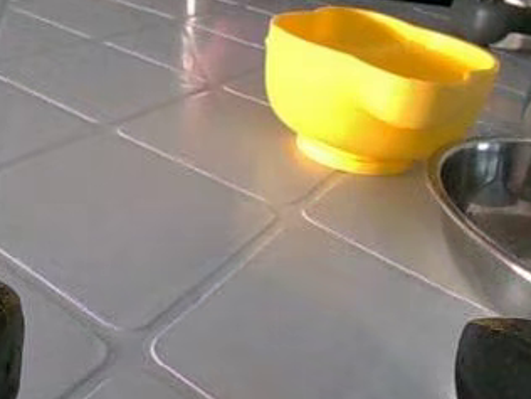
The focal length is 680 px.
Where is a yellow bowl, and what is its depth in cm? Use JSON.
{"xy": [372, 90], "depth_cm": 27.0}
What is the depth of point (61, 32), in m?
0.470
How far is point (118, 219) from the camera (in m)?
0.255
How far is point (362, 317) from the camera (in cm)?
22.2
